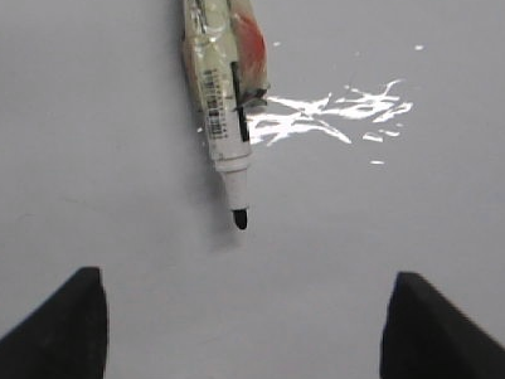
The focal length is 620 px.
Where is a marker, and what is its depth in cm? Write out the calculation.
Location: (212, 49)
Endpoints: (184, 47), (235, 40)
Size in pixels = √((235 − 184)² + (47 − 40)²) = 51 px
Physical size ≈ 1.8 cm
Distance from the camera = focal length × physical size / size in pixels = 620 × 1.8 / 51 = 21.9 cm
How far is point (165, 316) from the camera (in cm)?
23.4
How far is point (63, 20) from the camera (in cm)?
22.2
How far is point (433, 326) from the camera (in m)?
0.09
